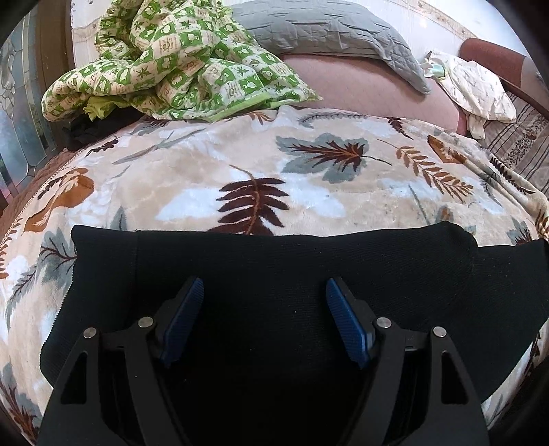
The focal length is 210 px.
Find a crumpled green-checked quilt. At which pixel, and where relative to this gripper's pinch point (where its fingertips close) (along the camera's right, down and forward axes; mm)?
(178,61), offset (-157, -336, 152)

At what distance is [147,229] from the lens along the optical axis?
13.9cm

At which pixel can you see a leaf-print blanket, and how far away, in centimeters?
[213, 178], 20.2 centimeters

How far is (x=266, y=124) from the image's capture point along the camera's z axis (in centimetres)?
31.8

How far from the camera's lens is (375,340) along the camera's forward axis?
63mm

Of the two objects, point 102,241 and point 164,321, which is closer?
point 164,321

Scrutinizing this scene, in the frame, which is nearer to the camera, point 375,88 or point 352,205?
point 352,205

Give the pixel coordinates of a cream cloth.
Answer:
(480,89)

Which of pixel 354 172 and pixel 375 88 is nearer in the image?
pixel 354 172

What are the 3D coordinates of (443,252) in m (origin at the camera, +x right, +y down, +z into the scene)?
(0.139, 0.022, 0.119)

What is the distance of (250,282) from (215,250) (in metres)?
0.026

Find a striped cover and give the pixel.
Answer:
(521, 144)

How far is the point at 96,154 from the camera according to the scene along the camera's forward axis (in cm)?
28.6

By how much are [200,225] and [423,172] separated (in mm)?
305

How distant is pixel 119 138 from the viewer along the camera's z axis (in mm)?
343

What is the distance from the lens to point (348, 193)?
19.2 cm

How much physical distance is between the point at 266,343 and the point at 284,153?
0.218m

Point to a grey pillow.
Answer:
(329,31)

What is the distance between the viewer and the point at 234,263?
0.373 ft

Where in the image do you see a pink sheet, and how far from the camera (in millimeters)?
[360, 85], 439 millimeters

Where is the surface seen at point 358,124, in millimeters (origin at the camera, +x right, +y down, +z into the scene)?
(189, -201, 358)

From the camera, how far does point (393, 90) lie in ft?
1.406

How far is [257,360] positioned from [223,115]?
14.81 inches
